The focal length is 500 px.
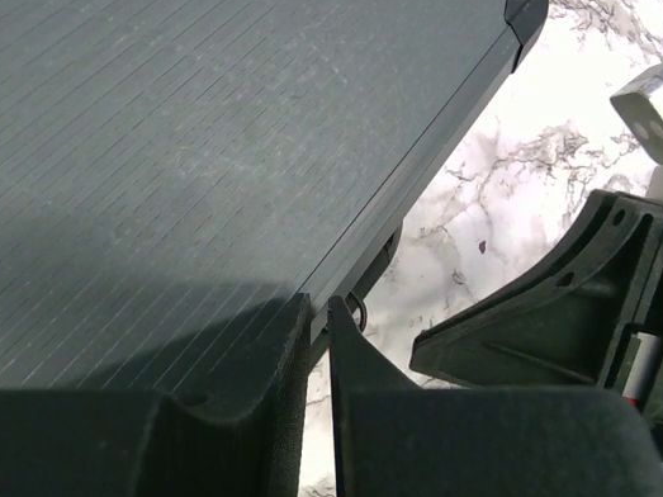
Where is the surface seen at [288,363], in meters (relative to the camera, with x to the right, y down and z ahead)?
(-0.009, 0.024, 0.102)

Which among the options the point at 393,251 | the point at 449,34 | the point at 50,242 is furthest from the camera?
the point at 393,251

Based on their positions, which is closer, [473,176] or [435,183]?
[435,183]

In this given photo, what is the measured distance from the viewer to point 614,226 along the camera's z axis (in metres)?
0.197

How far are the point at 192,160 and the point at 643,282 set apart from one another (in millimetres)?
170

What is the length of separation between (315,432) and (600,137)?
0.367 metres

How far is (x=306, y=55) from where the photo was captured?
15.3cm

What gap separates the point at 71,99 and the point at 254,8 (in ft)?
0.190

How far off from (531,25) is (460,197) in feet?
0.455

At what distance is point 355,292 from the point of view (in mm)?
264

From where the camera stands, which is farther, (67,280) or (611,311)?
(611,311)

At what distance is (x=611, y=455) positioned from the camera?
3.1cm

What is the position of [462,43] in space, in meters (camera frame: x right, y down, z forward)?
(0.051, -0.080, 0.193)

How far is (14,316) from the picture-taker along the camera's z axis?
11.1 centimetres

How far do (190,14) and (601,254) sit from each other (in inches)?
6.79

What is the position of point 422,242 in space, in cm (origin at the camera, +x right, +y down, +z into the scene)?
(5.9, -0.4, 32.0)

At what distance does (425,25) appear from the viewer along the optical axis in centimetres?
18.1

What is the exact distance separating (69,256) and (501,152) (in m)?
0.319

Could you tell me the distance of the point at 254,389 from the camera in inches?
3.15

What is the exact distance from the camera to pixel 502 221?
1.200 ft

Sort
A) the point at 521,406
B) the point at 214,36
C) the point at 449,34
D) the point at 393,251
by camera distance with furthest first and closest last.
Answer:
the point at 393,251 → the point at 449,34 → the point at 214,36 → the point at 521,406

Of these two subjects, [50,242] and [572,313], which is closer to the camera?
[50,242]

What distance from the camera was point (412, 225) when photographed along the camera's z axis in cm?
31.5
